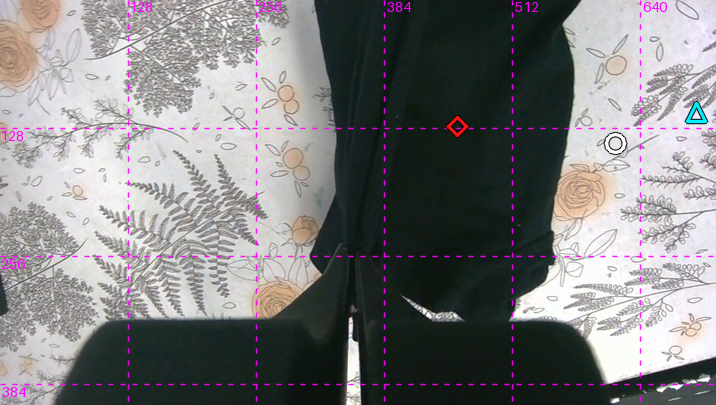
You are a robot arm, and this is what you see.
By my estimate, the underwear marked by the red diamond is nineteen centimetres from the camera.
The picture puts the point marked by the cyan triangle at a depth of seventeen centimetres.
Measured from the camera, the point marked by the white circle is eighteen centimetres away.
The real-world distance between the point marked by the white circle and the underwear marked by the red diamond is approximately eight centimetres.
